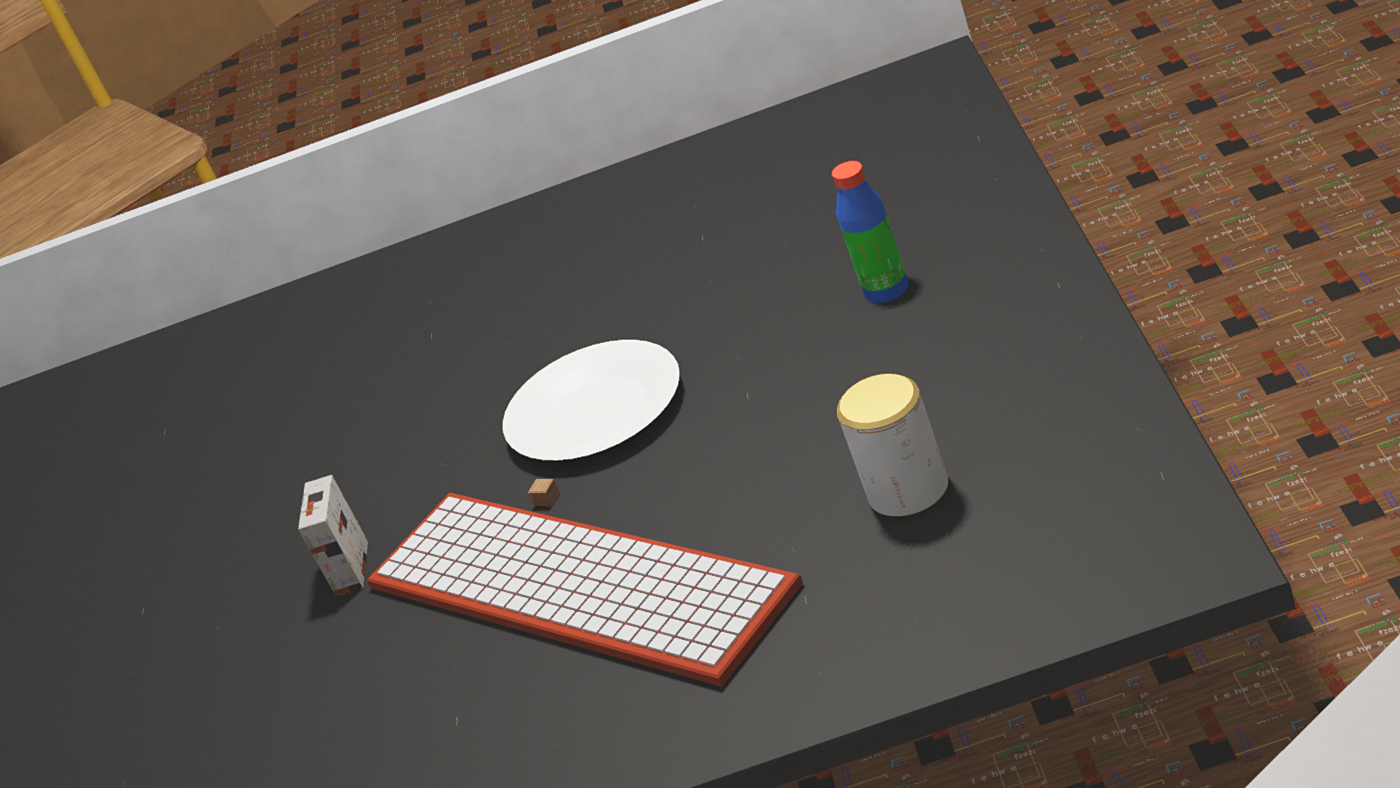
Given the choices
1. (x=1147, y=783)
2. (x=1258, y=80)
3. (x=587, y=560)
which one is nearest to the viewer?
(x=587, y=560)

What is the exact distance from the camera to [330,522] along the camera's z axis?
206.0cm

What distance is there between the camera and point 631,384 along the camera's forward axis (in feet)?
7.287

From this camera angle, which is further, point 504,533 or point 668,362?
point 668,362

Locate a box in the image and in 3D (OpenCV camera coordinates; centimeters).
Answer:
(333,535), at (-34.7, 13.4, 205.9)

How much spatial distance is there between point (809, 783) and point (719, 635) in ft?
3.289

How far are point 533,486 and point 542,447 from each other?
72 millimetres

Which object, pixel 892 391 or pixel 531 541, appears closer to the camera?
pixel 892 391

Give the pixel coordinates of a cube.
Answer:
(544, 492)

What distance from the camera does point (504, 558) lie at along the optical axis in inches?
80.12

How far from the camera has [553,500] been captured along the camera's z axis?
210.7cm

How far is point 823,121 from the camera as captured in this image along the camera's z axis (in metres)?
2.534

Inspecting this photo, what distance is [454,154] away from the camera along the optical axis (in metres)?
2.655

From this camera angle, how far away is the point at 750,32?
262.0cm

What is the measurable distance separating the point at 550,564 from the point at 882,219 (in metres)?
0.483

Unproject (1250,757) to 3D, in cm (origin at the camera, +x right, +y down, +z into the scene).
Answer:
(65.9, 43.5, 260.3)

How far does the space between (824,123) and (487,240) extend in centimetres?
42.0

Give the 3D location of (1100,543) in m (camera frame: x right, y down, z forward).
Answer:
(0.335, 0.125, 1.816)

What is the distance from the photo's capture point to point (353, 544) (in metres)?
2.109
